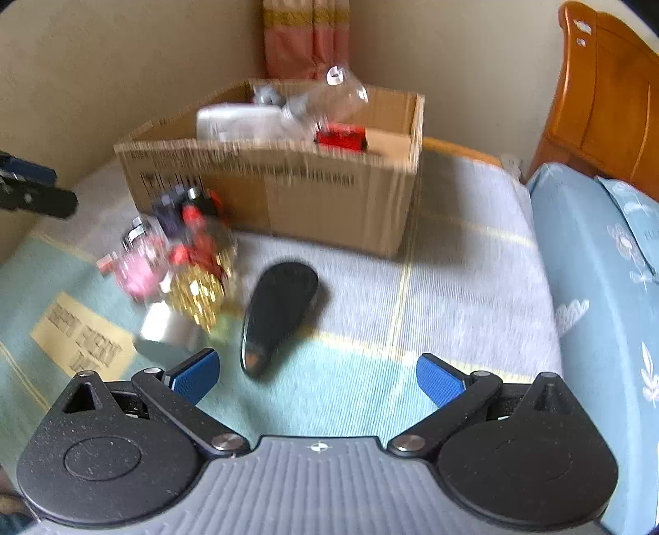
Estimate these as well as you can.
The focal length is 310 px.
Input: Give the depth of the yellow label at [82, 338] relative to the camera. Roughly is fine.
Output: about 173 mm
Input: Can you measure the yellow label at [82, 338] to the point at [77, 259]? Roughly is fine.
Output: about 100 mm
Input: How much distance separates the camera from the point at [106, 338]? Roughly is fine.
Output: about 176 mm
Input: The point at [117, 301] or the point at [478, 377], farther from camera?
Output: the point at [117, 301]
